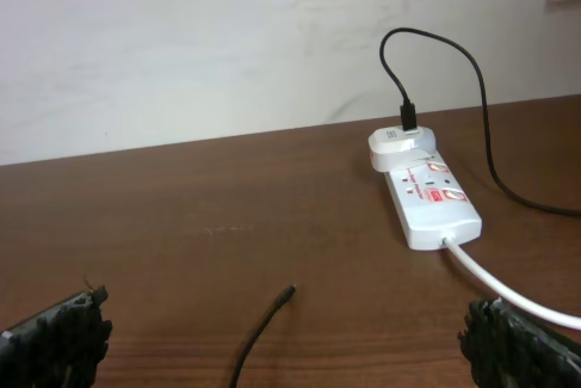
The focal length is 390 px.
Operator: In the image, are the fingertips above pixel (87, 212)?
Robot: No.
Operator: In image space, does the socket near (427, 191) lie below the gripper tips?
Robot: No.
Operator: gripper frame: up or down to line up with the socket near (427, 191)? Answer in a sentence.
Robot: For pointing at the socket near (427, 191), the required vertical shift in the gripper's frame is down.
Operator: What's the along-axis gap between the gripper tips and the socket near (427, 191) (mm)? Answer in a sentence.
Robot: The remaining forward travel before the fingers are even with the socket near (427, 191) is 270 mm.
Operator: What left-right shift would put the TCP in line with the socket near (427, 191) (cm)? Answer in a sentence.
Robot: The left/right gap between the gripper fingers and the socket near (427, 191) measures 13.4 cm right.
